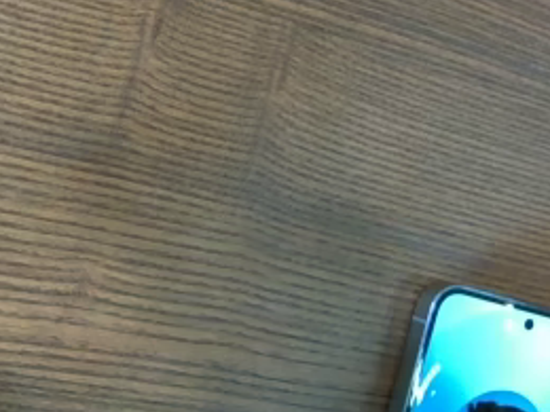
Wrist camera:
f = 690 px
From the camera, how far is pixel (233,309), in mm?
182 millimetres.

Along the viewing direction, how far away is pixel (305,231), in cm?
19.0 centimetres.

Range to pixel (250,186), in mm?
181 millimetres.

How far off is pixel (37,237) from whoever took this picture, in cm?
15.6 centimetres.

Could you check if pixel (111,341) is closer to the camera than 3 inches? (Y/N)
N.

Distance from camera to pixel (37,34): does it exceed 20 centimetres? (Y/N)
N.

